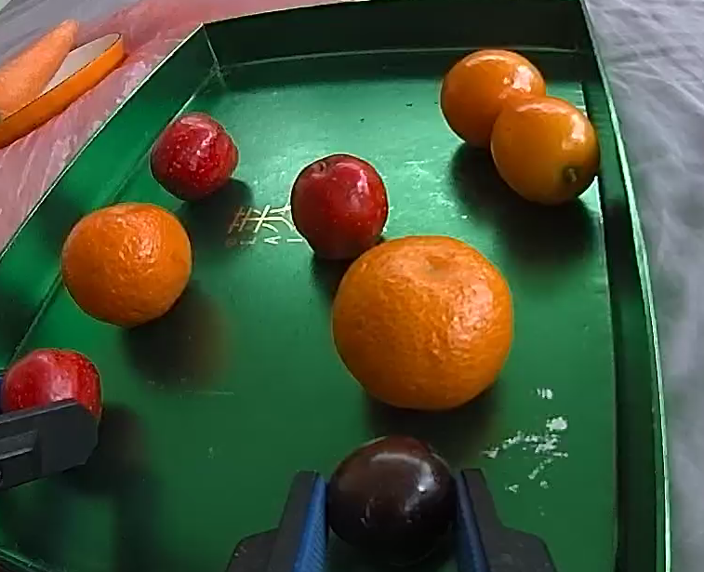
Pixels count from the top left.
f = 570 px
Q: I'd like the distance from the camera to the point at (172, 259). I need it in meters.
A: 0.177 meters
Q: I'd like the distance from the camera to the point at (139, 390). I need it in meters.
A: 0.172 meters
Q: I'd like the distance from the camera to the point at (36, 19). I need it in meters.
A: 0.770 meters
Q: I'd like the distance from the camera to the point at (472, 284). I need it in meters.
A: 0.130 meters
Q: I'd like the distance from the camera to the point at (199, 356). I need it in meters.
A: 0.176 meters
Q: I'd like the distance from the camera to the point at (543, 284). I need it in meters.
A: 0.166 meters
